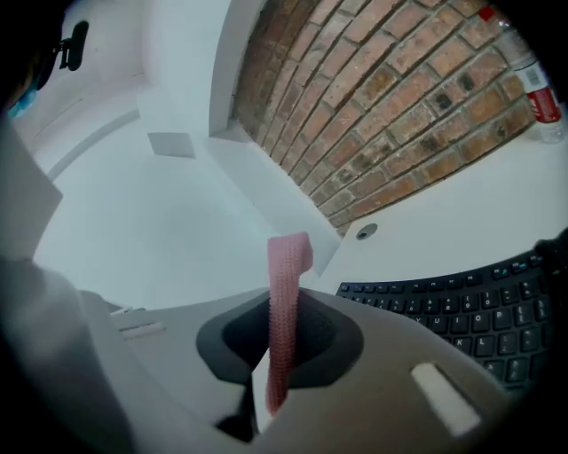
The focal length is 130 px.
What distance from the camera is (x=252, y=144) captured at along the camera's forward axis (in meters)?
0.54

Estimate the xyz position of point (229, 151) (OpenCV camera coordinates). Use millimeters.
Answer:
(-229, -299, 496)

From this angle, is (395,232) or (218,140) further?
(218,140)

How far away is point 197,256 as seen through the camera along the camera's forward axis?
0.45m

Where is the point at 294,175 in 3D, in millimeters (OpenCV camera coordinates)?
(39, -192, 519)

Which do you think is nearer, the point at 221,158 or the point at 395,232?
the point at 395,232

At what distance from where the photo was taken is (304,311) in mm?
74

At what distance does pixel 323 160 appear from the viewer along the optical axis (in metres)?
0.40

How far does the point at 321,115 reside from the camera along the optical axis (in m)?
0.31

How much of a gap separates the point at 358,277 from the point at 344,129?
366 millimetres

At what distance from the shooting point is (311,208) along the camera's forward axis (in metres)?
0.55

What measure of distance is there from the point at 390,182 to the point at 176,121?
0.85 meters

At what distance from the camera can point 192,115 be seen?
0.41 m

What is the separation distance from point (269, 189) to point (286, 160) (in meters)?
0.13

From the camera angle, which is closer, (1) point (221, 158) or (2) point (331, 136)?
(2) point (331, 136)

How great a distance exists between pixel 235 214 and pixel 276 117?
0.40 metres

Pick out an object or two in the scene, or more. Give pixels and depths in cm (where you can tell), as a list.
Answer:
- keyboard [461,301]
- cloth [285,298]: 7.8 cm

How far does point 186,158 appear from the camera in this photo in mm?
539
